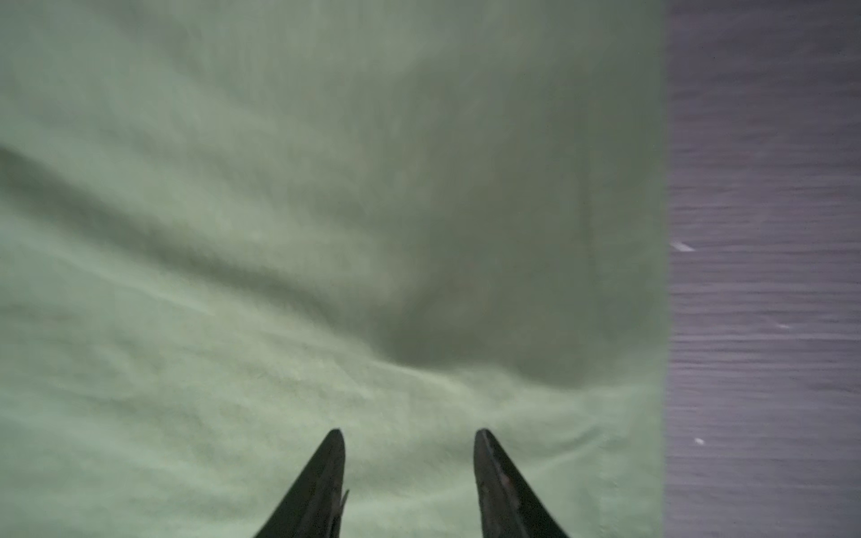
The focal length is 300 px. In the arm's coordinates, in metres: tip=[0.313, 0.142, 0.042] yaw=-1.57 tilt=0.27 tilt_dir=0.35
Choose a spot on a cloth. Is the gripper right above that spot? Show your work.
Cloth: at (333, 208)
Where the gripper would land: (419, 385)
Error right in the image ≈ -0.030 m
Error up in the image ≈ 0.067 m
Image right, in the arm's axes = (cos(yaw), sin(yaw)) = (cos(-1.57), sin(-1.57)) = (0.001, -1.000)
Image up, in the arm's axes = (-sin(yaw), cos(yaw)) = (1.000, 0.001)
Move = error right × image right + error up × image up = -0.030 × (0.001, -1.000) + 0.067 × (1.000, 0.001) = (0.067, 0.030) m
Target = tip + move = (0.313, 0.142) + (0.067, 0.030) = (0.380, 0.172) m
Length of the move = √(0.067² + 0.030²) = 0.073 m
Lined up (within 0.02 m)? 0.073 ≥ 0.02, so no
